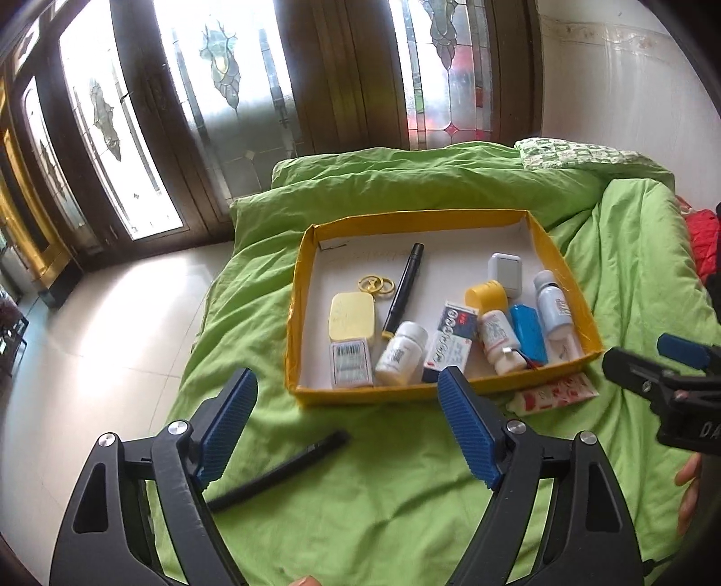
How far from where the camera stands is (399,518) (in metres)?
0.165

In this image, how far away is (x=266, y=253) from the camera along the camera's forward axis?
0.388 meters

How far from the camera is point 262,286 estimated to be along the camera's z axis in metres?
0.336

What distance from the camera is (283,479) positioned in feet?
0.626

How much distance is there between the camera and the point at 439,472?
185mm

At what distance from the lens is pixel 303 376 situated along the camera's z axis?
24.8cm

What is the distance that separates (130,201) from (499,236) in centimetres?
175.8

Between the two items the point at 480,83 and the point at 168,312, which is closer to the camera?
the point at 480,83

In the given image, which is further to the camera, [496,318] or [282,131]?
[282,131]

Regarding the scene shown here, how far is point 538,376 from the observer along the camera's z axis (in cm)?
19.5

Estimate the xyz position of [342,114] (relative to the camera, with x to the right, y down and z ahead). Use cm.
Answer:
(-1.6, -68.3, 88.6)

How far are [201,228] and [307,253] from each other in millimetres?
1266

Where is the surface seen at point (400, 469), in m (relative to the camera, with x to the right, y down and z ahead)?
(0.044, 0.143, 0.195)

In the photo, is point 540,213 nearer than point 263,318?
No

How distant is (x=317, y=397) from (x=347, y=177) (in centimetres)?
33.4

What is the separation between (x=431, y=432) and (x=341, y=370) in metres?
0.096

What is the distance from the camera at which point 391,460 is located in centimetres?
20.4

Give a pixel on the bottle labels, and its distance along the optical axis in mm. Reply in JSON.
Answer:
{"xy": [399, 356], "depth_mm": 228}
